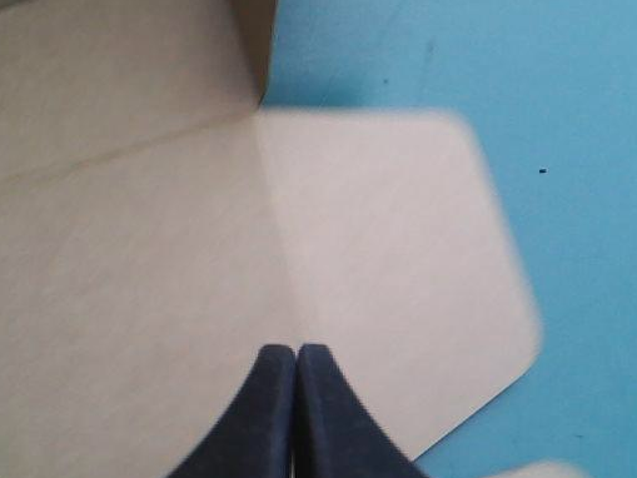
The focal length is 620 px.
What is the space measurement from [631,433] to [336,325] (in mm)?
136

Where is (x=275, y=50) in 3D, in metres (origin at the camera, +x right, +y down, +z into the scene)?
(-0.026, -0.116, 0.379)

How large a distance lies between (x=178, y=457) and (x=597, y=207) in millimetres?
244

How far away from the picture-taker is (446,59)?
1.244 ft

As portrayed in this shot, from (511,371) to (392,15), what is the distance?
0.231 metres

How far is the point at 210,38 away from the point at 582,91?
0.724ft

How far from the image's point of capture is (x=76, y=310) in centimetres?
28.9

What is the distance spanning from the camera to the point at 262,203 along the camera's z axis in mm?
319

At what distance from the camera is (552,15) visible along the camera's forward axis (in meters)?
0.397

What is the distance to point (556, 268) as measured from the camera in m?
0.316

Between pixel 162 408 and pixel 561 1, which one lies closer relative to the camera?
pixel 162 408

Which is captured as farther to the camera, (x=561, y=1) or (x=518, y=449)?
(x=561, y=1)

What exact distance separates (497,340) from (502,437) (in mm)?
43

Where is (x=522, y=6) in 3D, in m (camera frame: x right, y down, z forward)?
(0.129, -0.148, 0.400)

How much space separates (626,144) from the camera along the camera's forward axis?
0.353m

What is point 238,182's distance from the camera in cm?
32.3

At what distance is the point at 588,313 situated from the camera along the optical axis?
30.6 centimetres

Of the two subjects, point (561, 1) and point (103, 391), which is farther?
point (561, 1)

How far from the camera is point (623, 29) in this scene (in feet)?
1.291

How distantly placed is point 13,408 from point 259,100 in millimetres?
201

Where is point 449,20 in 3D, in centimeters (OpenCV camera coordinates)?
(8.3, -13.8, 39.4)
